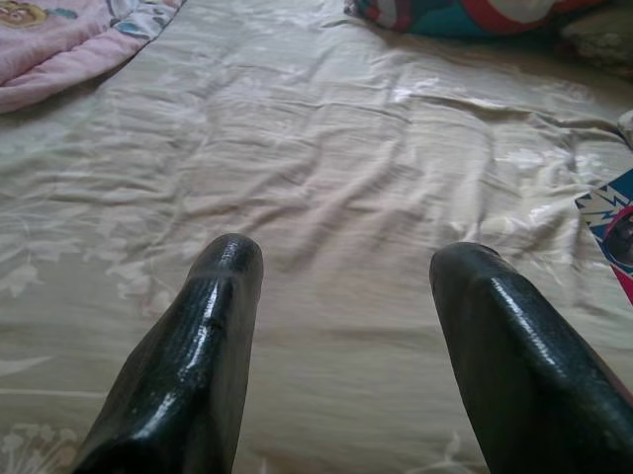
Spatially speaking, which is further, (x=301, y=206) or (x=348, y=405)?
(x=301, y=206)

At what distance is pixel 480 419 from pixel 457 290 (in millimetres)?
26

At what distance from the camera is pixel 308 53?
698mm

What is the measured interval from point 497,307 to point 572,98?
89.4 centimetres

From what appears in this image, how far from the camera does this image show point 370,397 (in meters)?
0.296

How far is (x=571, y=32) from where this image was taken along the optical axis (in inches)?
32.51

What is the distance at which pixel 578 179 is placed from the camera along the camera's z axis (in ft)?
1.889

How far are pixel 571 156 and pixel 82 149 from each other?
0.685 metres

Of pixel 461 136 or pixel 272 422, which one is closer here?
pixel 272 422

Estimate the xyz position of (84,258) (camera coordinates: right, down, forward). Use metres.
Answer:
(-0.197, 0.017, 0.334)

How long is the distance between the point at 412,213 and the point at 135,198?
0.292 meters

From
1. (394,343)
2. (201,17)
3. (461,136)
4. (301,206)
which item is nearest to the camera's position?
(394,343)

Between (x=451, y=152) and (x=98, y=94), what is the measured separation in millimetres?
474

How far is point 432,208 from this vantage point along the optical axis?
0.459 metres

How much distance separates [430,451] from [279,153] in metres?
0.351

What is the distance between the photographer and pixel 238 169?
449 millimetres

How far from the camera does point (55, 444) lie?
248mm

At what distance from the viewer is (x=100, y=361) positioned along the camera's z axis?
0.918 ft

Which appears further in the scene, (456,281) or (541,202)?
(541,202)

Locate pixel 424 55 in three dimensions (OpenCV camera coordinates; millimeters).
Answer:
(214, -365, 785)

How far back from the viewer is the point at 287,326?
0.323m

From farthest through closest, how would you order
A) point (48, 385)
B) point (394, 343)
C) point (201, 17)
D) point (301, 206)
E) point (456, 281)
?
point (201, 17), point (301, 206), point (394, 343), point (48, 385), point (456, 281)

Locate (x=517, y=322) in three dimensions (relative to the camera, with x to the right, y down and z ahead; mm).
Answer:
(33, 14, 66)
